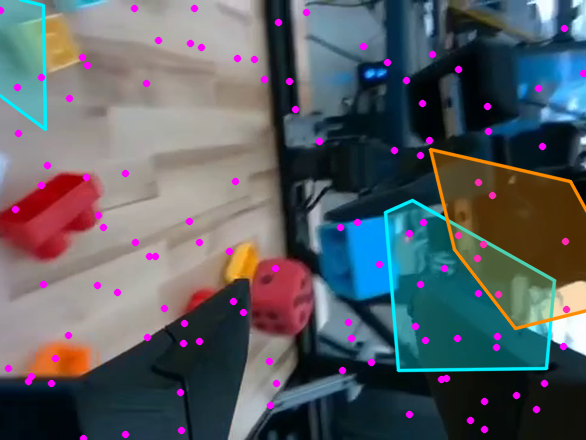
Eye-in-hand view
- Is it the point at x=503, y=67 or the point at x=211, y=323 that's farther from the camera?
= point at x=503, y=67
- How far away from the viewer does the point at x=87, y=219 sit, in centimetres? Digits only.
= 29.2
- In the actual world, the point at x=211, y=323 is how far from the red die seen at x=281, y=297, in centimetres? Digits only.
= 43.6
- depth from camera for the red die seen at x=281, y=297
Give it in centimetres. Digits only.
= 50.5
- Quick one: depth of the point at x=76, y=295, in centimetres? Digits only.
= 31.2
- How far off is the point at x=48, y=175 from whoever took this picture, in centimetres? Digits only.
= 29.1
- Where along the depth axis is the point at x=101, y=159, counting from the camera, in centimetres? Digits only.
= 33.5
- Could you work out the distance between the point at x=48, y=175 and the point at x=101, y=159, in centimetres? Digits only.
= 5.1
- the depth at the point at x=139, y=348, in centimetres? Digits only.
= 6.7
